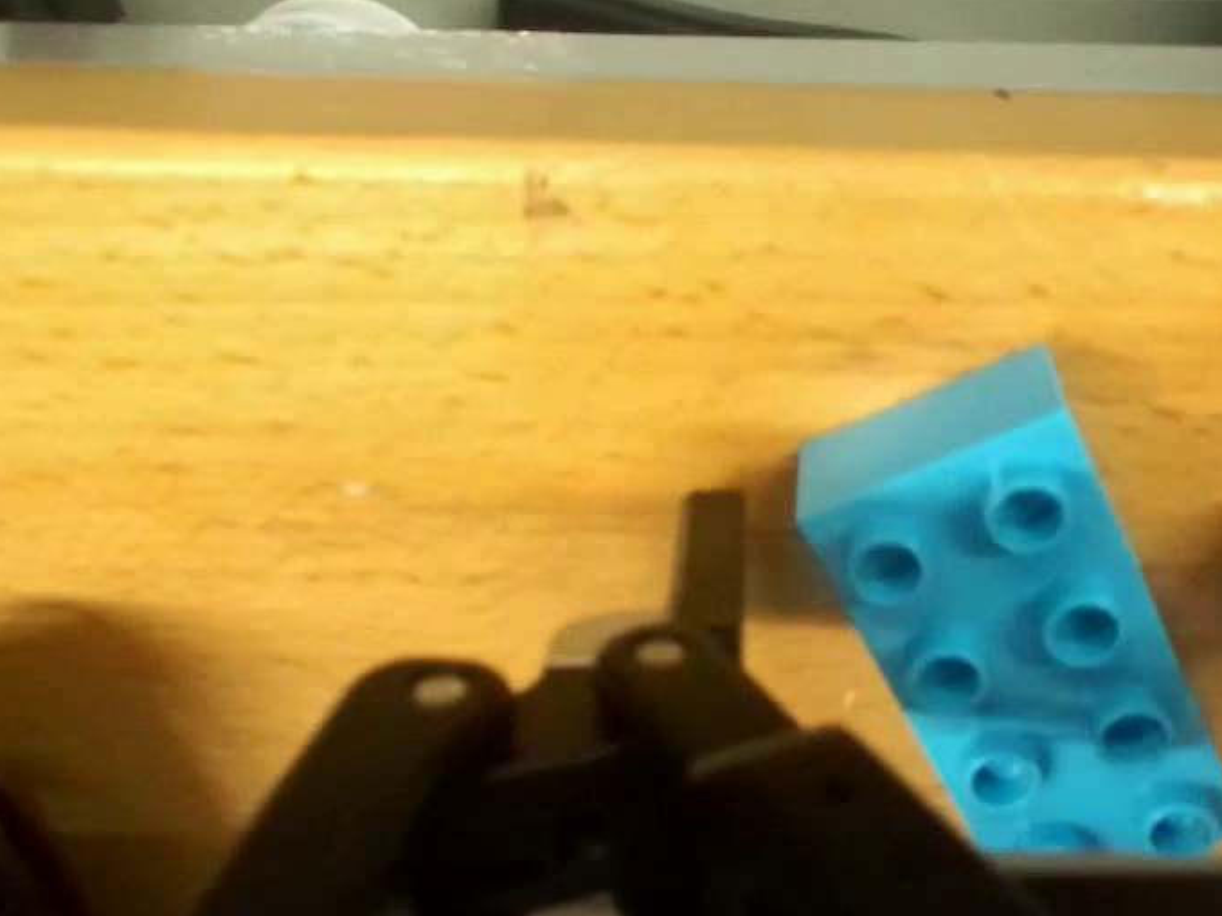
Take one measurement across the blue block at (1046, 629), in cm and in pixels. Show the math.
True size ≈ 3.2 cm
Edges: (895, 694), (1145, 587)
Size in the image = √((1145 − 895)² + (694 − 587)²) = 272 px
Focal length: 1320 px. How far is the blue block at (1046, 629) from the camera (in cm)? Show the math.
Distance from the camera = focal length × true size / size in the image = 1320 × 3.2 / 272 = 15.5 cm
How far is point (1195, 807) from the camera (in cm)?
16.6
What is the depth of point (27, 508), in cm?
17.9
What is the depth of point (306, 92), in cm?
16.8
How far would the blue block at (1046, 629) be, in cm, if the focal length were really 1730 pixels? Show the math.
Distance from the camera = focal length × true size / size in the image = 1730 × 3.2 / 272 = 20.4 cm
